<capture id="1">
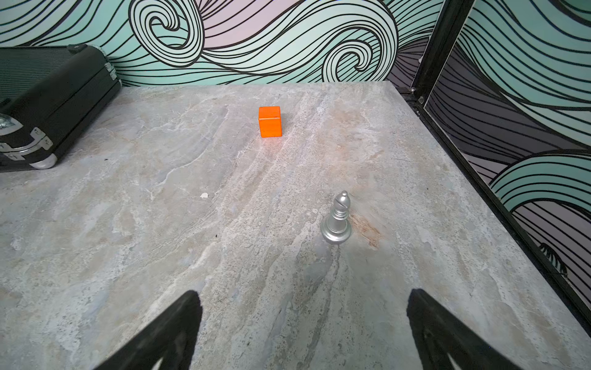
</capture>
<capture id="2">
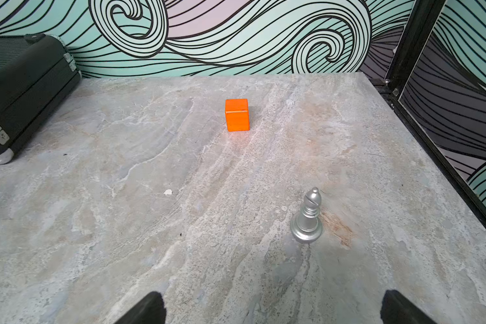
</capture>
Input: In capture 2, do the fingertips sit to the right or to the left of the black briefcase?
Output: right
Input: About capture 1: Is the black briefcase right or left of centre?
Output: left
